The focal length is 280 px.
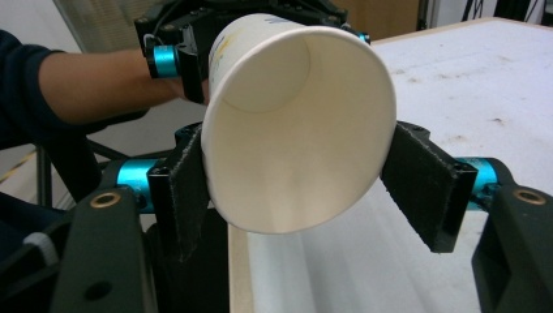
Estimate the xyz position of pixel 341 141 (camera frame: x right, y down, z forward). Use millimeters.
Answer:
(25, -6, 111)

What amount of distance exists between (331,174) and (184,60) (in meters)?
0.078

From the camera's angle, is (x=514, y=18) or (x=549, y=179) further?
(x=514, y=18)

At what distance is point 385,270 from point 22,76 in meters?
0.399

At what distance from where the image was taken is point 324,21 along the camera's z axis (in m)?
0.158

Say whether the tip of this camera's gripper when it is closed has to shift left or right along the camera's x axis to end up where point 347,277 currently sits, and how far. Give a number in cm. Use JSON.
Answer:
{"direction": "right", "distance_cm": 3.5}

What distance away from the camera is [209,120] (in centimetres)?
7.5

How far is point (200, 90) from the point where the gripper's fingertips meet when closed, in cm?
5.8

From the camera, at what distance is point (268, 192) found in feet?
0.347

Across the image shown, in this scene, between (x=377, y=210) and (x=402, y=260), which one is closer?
(x=402, y=260)

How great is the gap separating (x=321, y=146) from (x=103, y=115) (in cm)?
32.8

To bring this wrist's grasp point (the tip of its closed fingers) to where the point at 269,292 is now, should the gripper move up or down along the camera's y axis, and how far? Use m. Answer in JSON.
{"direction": "down", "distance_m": 0.079}

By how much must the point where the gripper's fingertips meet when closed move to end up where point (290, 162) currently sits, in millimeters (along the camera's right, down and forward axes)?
(-3, -4, 4)

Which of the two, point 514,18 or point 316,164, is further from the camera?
point 514,18

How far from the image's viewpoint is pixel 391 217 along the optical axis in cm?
20.6

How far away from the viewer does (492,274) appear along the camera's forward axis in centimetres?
6.4

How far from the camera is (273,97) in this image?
0.466 feet

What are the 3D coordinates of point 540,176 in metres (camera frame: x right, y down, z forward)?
(0.199, 0.016, 0.212)

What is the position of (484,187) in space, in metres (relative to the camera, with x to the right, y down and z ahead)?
(0.052, 0.008, 0.071)

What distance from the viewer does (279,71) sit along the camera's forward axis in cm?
13.3

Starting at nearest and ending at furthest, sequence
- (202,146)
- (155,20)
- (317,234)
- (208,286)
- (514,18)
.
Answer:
1. (202,146)
2. (155,20)
3. (317,234)
4. (208,286)
5. (514,18)

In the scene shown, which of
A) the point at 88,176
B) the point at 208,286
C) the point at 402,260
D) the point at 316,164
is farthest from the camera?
the point at 88,176

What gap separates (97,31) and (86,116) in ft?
7.743

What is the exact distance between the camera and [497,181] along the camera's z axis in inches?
2.75

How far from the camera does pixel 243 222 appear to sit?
93mm

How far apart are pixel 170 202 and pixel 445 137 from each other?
0.277 metres

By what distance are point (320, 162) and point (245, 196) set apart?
34mm
